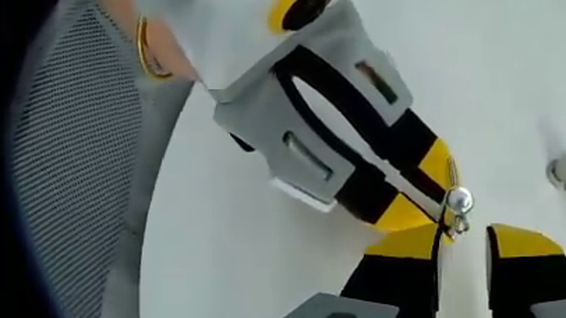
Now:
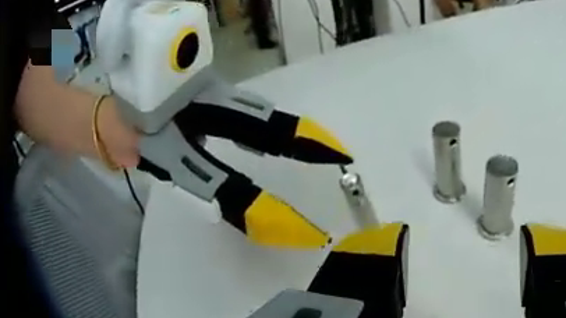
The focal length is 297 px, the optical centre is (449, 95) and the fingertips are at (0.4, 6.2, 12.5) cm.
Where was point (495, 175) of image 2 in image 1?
out of view
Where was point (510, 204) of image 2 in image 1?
out of view
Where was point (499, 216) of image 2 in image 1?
out of view
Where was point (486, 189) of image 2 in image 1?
out of view
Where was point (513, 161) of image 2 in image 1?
out of view
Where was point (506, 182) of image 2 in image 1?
out of view
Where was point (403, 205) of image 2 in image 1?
[509, 170]
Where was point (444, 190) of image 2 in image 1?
[559, 173]
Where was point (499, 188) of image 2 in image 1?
out of view
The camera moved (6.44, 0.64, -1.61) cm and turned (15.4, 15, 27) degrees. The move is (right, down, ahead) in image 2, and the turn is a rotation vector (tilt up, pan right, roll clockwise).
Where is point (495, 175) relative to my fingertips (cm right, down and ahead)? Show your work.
Same point in image 1: out of view, so can't triangulate
Depth ≈ 16.0 cm
Right of the camera ≈ 2.6 cm
Down from the camera ≈ 4.5 cm
From the fingertips = (right, down, depth) - fingertips = (2.6, 4.5, 16.0) - (0.4, 6.2, 12.5) = (2.2, -1.7, 3.5) cm
Between the fingers? no
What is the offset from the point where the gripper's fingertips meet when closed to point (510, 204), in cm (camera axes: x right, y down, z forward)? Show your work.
Same point in image 1: out of view, so can't triangulate
Depth ≈ 17.3 cm
Right of the camera ≈ 3.8 cm
Down from the camera ≈ 6.8 cm
From the fingertips = (right, down, depth) - fingertips = (3.8, 6.8, 17.3) - (0.4, 6.2, 12.5) = (3.4, 0.6, 4.8) cm
Between the fingers? no
